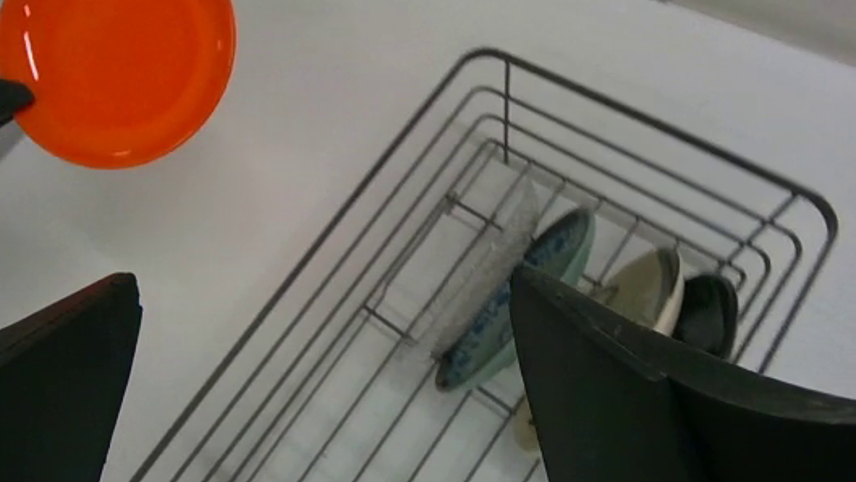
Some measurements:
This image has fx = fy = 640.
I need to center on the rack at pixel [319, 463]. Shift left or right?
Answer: left
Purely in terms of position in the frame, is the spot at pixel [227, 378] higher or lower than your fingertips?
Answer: lower
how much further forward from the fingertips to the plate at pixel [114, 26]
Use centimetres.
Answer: approximately 25.5 cm
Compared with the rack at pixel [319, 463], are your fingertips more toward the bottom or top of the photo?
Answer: top
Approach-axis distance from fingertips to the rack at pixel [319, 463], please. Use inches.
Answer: approximately 2.8 in
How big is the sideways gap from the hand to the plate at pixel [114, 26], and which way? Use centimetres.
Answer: left 13.7 cm
